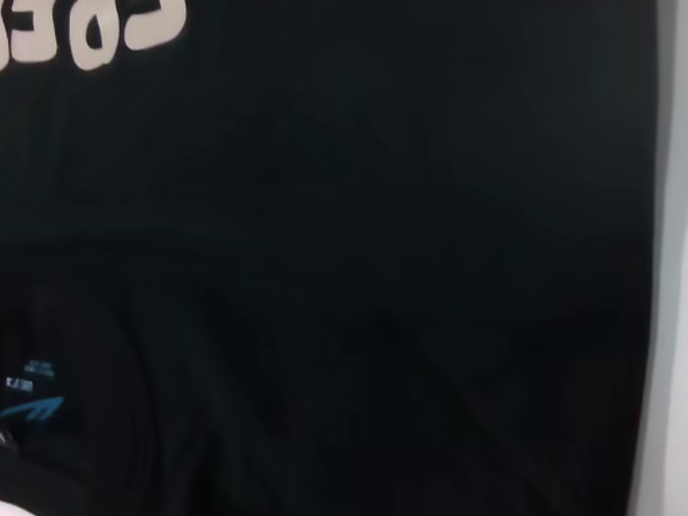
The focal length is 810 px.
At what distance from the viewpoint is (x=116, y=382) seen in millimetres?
309

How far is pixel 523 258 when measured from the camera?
216 millimetres

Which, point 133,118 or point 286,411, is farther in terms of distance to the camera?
point 133,118

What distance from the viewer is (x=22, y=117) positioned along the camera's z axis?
1.168 ft

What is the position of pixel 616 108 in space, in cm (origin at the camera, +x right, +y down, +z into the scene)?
(6.8, -3.7, 20.3)

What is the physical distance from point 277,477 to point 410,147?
11.2 centimetres

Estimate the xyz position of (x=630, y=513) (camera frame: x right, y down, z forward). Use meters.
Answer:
(0.069, 0.062, 0.199)

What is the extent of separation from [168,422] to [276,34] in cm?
14.0

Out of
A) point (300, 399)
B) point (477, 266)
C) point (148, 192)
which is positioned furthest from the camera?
point (148, 192)

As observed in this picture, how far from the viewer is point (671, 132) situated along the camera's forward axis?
19.6cm

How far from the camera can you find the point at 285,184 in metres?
0.265

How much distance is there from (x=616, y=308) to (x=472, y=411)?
48 mm

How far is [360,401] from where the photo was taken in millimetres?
244

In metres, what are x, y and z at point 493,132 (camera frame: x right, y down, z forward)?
(0.041, -0.034, 0.222)

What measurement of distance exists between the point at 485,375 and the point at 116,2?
0.210m

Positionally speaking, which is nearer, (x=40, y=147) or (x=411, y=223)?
(x=411, y=223)

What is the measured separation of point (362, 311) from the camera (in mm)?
245

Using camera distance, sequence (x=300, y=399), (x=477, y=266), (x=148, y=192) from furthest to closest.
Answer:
(x=148, y=192)
(x=300, y=399)
(x=477, y=266)

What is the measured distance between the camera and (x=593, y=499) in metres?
0.204

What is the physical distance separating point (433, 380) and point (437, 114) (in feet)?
0.249

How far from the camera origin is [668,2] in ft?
0.647

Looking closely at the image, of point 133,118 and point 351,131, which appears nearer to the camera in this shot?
point 351,131

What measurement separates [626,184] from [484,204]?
0.038 meters
